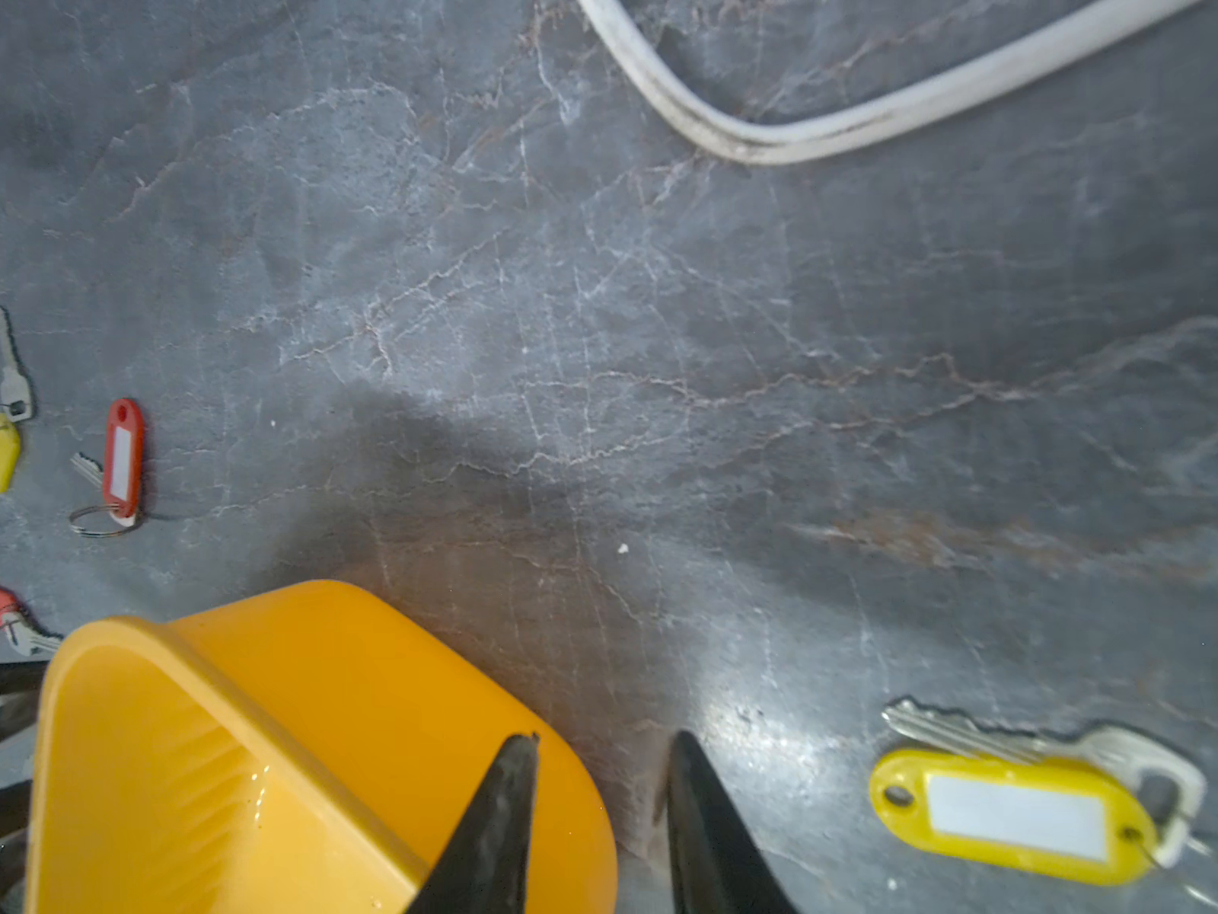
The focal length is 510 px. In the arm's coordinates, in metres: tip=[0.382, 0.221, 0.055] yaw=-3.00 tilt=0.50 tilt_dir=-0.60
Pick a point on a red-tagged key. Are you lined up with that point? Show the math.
Red-tagged key: pixel (124, 420)
Where the gripper would land: (668, 635)
Error right in the image ≈ -0.238 m
Error up in the image ≈ 0.047 m
Image right, in the arm's axes = (cos(yaw), sin(yaw)) = (cos(-3.00), sin(-3.00)) = (-0.990, -0.141)
Image up, in the arm's axes = (-sin(yaw), cos(yaw)) = (0.141, -0.990)
Move = error right * image right + error up * image up = -0.238 * (-0.990, -0.141) + 0.047 * (0.141, -0.990) = (0.242, -0.013) m
Goal = tip + move = (0.382, 0.221) + (0.242, -0.013) = (0.624, 0.208) m
Length of the move = sqrt(0.242^2 + (-0.013)^2) = 0.242 m
Lined up (within 0.02 m)? 0.242 >= 0.02, so no
